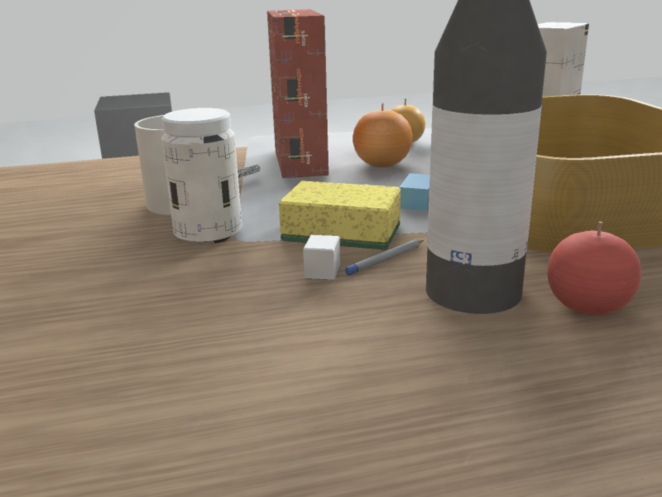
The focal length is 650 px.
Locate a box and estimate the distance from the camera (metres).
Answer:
(299, 91), 0.785 metres

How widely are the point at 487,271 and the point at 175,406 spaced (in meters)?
0.238

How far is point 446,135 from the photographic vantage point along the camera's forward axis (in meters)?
0.455

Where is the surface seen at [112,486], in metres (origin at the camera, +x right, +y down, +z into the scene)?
(-0.112, 0.122, 0.336)

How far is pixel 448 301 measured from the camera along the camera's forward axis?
0.499 m

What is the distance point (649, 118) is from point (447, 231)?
42.0 centimetres

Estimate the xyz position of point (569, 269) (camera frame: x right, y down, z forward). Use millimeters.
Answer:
(170, 15, 465)

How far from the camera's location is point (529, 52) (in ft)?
1.391

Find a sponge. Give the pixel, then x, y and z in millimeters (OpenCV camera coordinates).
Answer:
(341, 214), at (10, -32, 605)

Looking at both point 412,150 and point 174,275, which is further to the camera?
point 412,150

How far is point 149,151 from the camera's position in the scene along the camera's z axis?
688mm

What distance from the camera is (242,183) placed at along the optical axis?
810 millimetres

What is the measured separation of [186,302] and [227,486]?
0.696 feet

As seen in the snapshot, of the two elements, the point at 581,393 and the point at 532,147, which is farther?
the point at 532,147

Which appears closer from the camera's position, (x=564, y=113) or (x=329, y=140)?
(x=564, y=113)

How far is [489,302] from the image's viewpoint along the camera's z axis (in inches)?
19.25

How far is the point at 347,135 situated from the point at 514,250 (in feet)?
1.929

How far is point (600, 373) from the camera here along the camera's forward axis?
1.369 feet

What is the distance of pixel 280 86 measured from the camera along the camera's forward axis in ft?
2.558

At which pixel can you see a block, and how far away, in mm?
[321, 257], 544 mm

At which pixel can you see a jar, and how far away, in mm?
(202, 175), 597 mm
